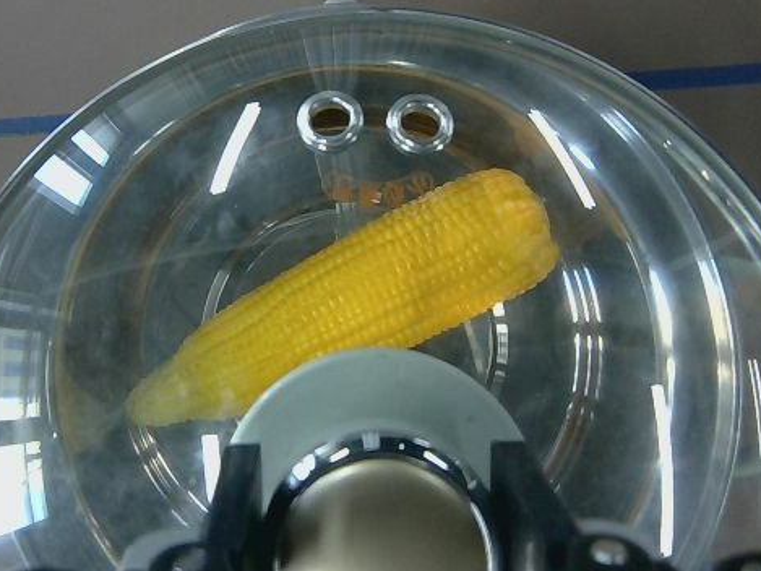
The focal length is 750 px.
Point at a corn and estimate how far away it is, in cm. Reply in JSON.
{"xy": [468, 247], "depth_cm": 27.4}
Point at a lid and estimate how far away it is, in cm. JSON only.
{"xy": [662, 244], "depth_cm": 23.1}
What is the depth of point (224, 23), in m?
0.382
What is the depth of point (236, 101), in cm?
23.7
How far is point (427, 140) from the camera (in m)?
0.255
